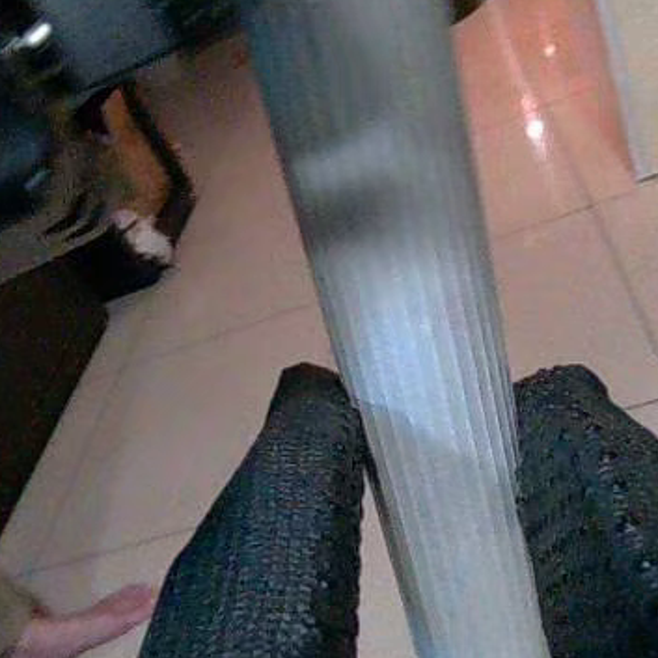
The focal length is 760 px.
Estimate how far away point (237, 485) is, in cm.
7.1
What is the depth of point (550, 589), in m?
0.07
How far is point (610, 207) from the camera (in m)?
1.22
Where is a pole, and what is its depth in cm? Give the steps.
Location: (392, 358)
Endpoints: (333, 355), (501, 328)
Apparent size = sqrt((501 - 333)**2 + (355 - 328)**2) = 170 px
Real size ~ 2.0 cm
Distance = focal length * real size / apparent size = 760 * 2.0 / 170 = 8.9 cm
